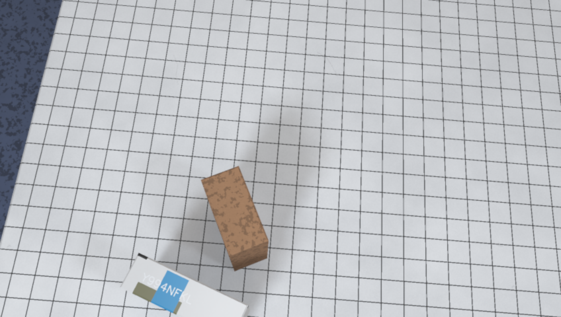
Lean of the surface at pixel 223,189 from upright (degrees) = 90
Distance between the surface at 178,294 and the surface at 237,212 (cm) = 5.4
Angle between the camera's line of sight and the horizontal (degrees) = 70
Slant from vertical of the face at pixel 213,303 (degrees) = 90
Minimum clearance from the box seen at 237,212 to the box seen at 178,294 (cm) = 1.8
